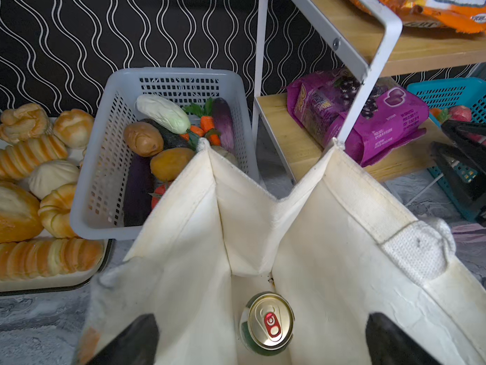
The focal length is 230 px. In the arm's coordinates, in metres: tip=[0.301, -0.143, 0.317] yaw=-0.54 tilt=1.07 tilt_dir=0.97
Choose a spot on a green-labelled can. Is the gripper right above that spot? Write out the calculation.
Green-labelled can: pixel (270, 321)
Going straight down, the gripper lands at: (238, 357)
Gap right in the picture ≈ 0.034 m
Gap up in the picture ≈ 0.029 m
Picture right, in the arm's axes = (cos(yaw), sin(yaw)) = (cos(-0.54), sin(-0.54)) = (0.858, -0.514)
Picture up, in the arm's axes = (-sin(yaw), cos(yaw)) = (0.514, 0.858)
Move = gap right × picture right + gap up × picture up = 0.034 × (0.858, -0.514) + 0.029 × (0.514, 0.858) = (0.044, 0.007) m
Target = tip + move = (0.301, -0.143) + (0.044, 0.007) = (0.345, -0.136) m
Distance to move = √(0.044² + 0.007²) = 0.045 m
Lined up (within 0.02 m)? 0.045 ≥ 0.02, so no
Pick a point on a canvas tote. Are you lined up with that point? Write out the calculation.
Canvas tote: pixel (332, 234)
Going straight down, the gripper lands at: (238, 357)
Gap right in the picture ≈ 0.075 m
Gap up in the picture ≈ 0.080 m
Picture right, in the arm's axes = (cos(yaw), sin(yaw)) = (cos(-0.54), sin(-0.54)) = (0.858, -0.514)
Picture up, in the arm's axes = (-sin(yaw), cos(yaw)) = (0.514, 0.858)
Move = gap right × picture right + gap up × picture up = 0.075 × (0.858, -0.514) + 0.080 × (0.514, 0.858) = (0.105, 0.030) m
Target = tip + move = (0.301, -0.143) + (0.105, 0.030) = (0.406, -0.113) m
Distance to move = √(0.105² + 0.030²) = 0.109 m
Lined up (within 0.02 m)? 0.109 ≥ 0.02, so no
